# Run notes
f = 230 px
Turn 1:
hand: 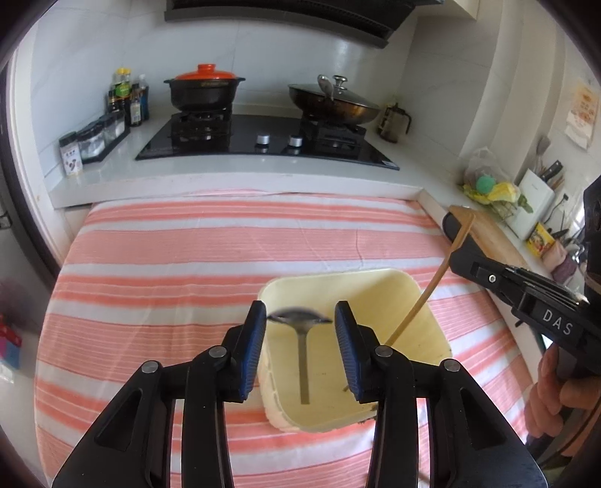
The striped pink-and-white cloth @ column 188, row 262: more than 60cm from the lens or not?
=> No
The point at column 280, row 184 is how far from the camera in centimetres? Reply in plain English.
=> Close to 49.0cm.
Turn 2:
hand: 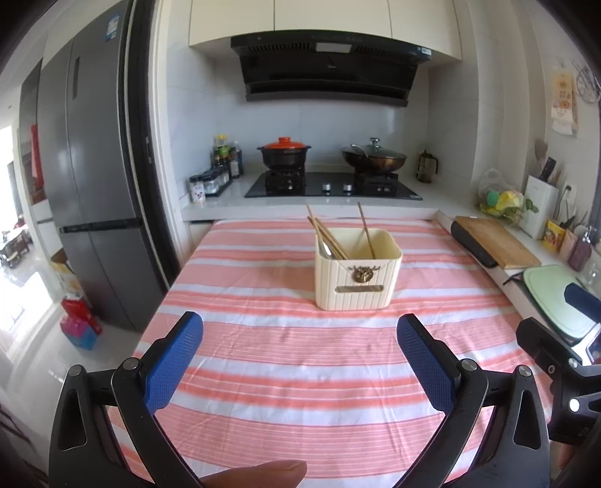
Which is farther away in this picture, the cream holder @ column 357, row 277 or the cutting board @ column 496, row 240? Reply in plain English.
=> The cutting board is further.
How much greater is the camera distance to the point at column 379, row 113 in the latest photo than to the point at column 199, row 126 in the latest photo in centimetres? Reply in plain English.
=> by 18.9cm
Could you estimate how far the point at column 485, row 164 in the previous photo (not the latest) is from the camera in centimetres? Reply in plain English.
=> That's 59.6cm.
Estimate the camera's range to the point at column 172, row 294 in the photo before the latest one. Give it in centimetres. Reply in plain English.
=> 28.4cm, roughly.
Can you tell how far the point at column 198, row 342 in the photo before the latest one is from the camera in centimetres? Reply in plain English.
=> About 24.8cm from the camera.
